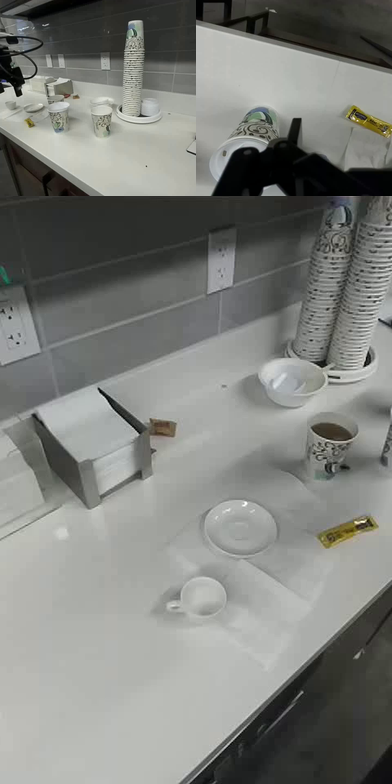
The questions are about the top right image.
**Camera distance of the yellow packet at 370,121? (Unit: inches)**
15.2 in

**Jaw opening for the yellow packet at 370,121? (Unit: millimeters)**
27 mm

